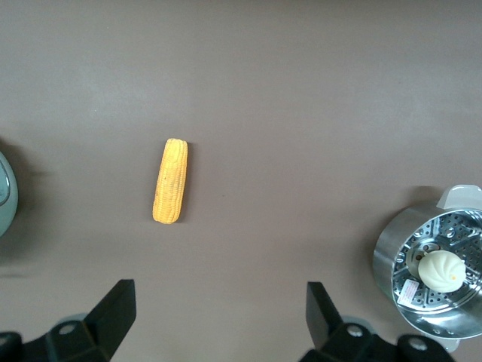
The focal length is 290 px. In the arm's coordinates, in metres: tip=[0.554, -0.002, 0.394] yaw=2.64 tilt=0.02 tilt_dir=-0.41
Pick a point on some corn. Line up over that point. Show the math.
Corn: at (171, 180)
Spot straight below the gripper: (238, 189)
Gap right in the image ≈ -0.117 m
Gap up in the image ≈ 0.022 m
Image right, in the arm's axes = (cos(yaw), sin(yaw)) = (cos(2.64), sin(2.64)) = (-0.877, 0.481)
Image up, in the arm's axes = (-sin(yaw), cos(yaw)) = (-0.481, -0.877)
Move = gap right * image right + gap up * image up = -0.117 * (-0.877, 0.481) + 0.022 * (-0.481, -0.877) = (0.092, -0.076) m
Goal = tip + move = (0.554, -0.002) + (0.092, -0.076) = (0.646, -0.078) m
Length of the move = sqrt(0.092^2 + (-0.076)^2) = 0.119 m
Lined up already (within 0.02 m)? 0.119 >= 0.02, so no
